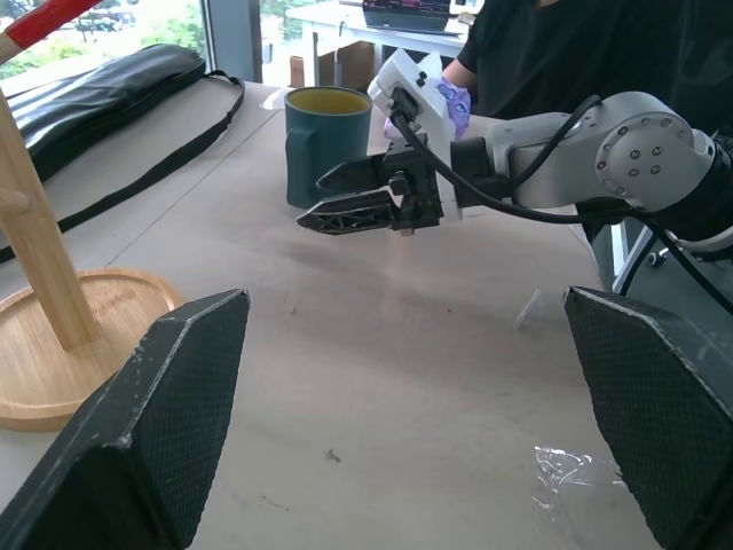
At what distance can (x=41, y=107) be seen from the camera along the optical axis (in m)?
0.484

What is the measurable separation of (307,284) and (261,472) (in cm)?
15.1

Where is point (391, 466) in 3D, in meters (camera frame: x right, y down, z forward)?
(0.012, 0.098, 0.231)

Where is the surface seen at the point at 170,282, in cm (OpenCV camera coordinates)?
(-14.7, 0.4, 33.6)

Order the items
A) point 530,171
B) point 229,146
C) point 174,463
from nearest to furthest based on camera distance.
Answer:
point 174,463
point 530,171
point 229,146

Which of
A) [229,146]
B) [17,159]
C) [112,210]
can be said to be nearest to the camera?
[17,159]

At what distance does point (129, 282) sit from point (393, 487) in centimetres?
22.6

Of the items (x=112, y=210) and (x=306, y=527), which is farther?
(x=112, y=210)

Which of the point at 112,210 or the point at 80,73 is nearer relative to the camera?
the point at 112,210

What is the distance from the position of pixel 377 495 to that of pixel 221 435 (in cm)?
16.0

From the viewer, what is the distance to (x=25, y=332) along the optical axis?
0.883ft

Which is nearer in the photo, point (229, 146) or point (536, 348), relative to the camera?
point (536, 348)

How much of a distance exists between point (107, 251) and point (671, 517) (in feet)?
1.299

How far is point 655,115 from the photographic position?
25.5 centimetres

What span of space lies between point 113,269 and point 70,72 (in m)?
0.437

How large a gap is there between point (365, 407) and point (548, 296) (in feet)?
0.581

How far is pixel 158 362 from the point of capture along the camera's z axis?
66 mm

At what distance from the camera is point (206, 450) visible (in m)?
0.075

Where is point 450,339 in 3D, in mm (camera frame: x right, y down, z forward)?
(57, 43, 307)

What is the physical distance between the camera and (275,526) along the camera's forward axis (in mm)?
203

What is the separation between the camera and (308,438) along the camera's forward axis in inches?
9.47

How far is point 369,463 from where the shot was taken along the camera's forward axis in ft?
0.761

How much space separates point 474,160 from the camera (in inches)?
11.88
